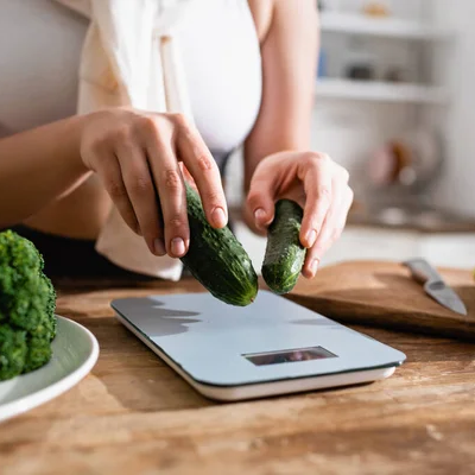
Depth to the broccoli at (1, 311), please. 0.663 m.
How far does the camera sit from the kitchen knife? 0.994 m.
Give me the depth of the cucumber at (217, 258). 0.800 m.
